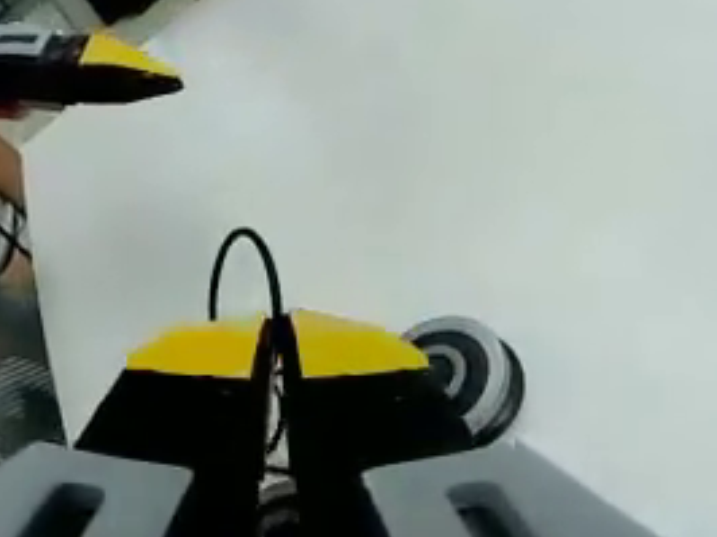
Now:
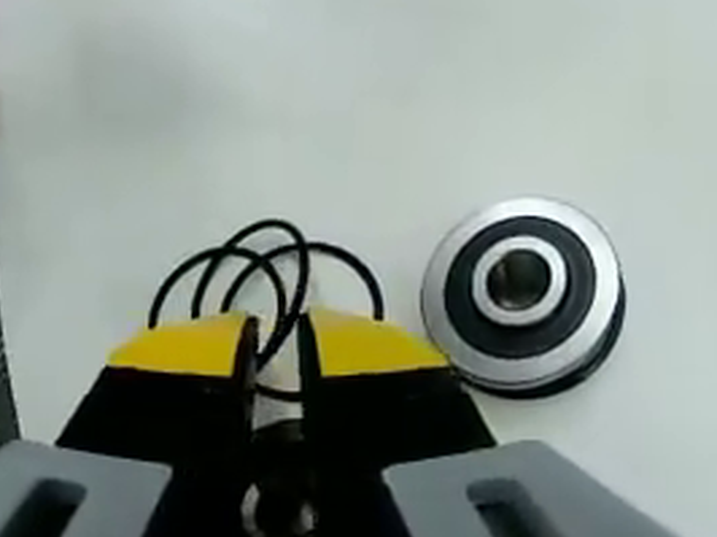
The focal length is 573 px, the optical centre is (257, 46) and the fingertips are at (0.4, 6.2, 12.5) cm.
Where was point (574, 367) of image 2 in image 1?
[481, 429]
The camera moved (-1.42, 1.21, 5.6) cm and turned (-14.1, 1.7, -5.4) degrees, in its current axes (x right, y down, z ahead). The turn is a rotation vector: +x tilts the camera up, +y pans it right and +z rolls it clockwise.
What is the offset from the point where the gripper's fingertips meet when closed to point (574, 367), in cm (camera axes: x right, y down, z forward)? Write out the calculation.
In image 1: (481, 429)
Lens distortion: too large to triangulate
Depth by eye ≈ 8.5 cm
Right of the camera ≈ 6.1 cm
Down from the camera ≈ 6.2 cm
Offset = (right, down, depth) − fingertips = (6.1, 6.2, 8.5) − (0.4, 6.2, 12.5) = (5.7, 0.0, -4.0) cm
Between the fingers? no
